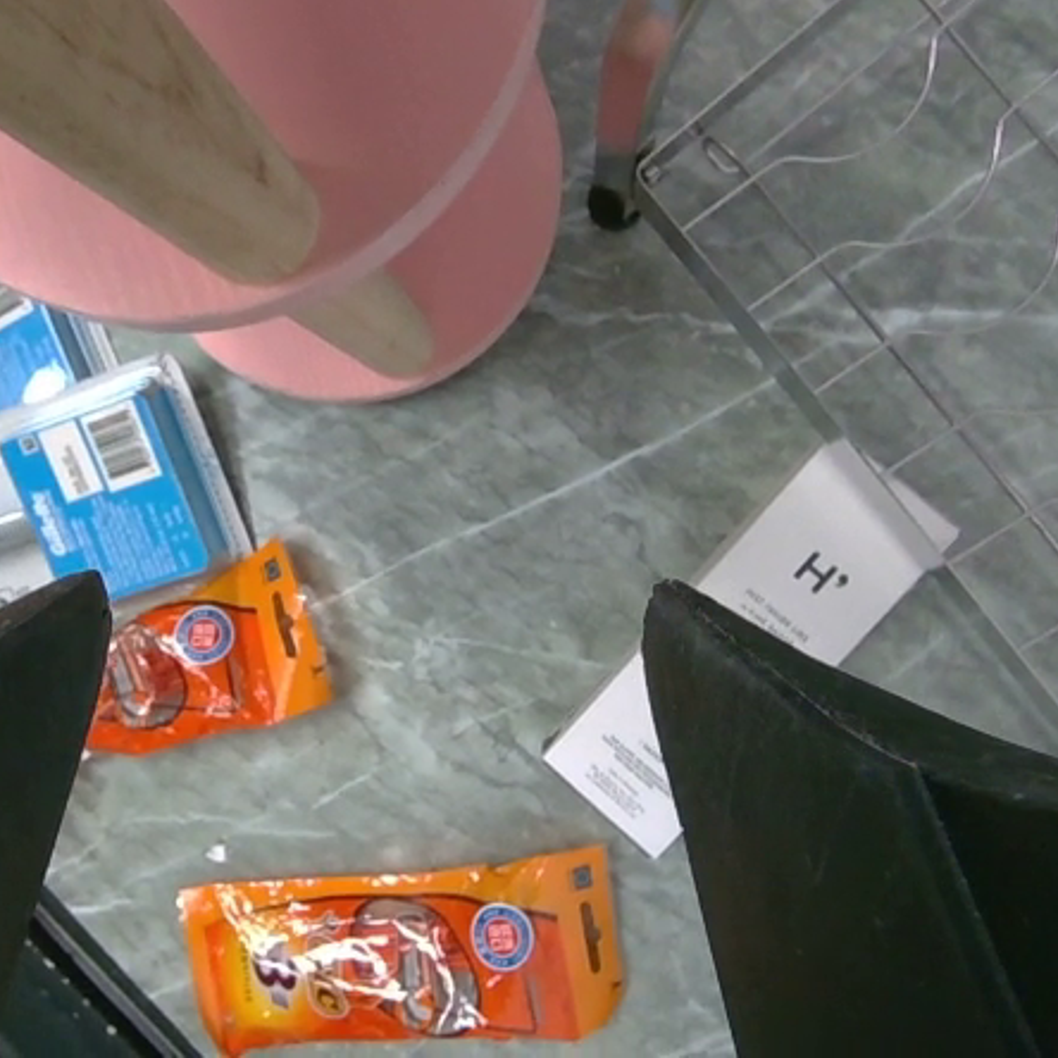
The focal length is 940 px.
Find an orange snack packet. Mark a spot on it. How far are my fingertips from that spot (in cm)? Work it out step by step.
Where the fingertips would meet: pixel (367, 597), depth: about 14.9 cm
Orange snack packet: pixel (465, 951), depth: about 37.4 cm
Ahead = object depth - fingertip depth = 37.4 - 14.9 = 22.5 cm
Right of the fingertips: about 3.1 cm
Down from the fingertips: about 17.1 cm
Total distance = sqrt(ahead^2 + right^2 + down^2) = sqrt(22.5^2 + 3.1^2 + 17.1^2) = 28.4 cm
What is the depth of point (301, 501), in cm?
41.5
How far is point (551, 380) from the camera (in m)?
0.395
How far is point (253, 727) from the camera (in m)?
0.417
